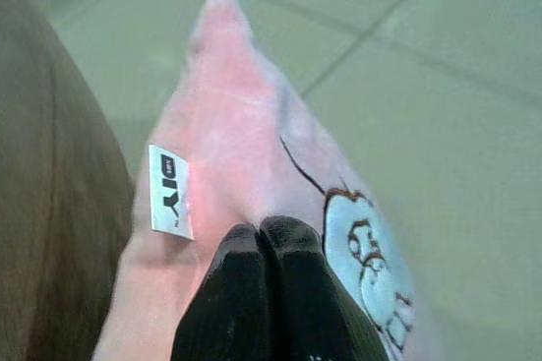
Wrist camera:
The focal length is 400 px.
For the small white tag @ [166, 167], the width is 1.2 cm.
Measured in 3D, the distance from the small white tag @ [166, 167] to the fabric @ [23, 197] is 8.5 cm.
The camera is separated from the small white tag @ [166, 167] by 14.0 cm.
